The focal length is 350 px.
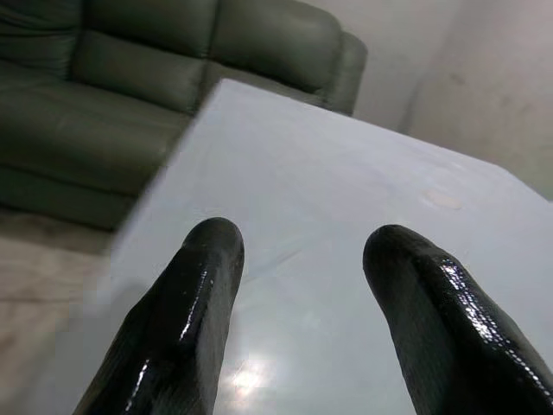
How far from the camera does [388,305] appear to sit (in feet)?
0.296

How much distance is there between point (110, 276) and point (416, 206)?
15.83 inches

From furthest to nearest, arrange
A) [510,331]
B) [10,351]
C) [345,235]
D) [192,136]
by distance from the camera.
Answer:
[10,351], [192,136], [345,235], [510,331]

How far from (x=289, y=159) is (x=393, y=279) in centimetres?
40.8

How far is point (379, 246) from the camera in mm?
97

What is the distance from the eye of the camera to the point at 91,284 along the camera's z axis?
20.3 cm

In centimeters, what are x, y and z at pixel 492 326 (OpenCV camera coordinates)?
(3.6, 2.1, 6.1)

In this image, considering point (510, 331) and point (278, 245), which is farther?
point (278, 245)

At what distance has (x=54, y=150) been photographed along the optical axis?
3.214 ft

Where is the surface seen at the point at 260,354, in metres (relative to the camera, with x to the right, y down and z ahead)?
(-0.013, 0.086, 0.199)

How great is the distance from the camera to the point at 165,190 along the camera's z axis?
1.044 ft

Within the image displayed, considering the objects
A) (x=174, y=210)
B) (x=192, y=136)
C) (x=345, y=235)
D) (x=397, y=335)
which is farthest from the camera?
(x=192, y=136)

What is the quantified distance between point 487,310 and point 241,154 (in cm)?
40.2

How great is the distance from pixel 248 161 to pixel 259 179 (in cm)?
4.5

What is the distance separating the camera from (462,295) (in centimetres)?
6.7

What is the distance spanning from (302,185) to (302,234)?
11.0 cm

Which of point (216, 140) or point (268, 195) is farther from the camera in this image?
point (216, 140)

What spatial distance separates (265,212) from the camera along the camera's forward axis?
34.1 cm

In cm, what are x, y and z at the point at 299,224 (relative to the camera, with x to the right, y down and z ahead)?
(1.5, 1.9, 34.1)

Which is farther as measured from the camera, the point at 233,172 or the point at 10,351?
the point at 10,351

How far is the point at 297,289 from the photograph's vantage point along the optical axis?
0.852ft

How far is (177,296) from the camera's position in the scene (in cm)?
6.4

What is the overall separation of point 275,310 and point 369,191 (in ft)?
0.946
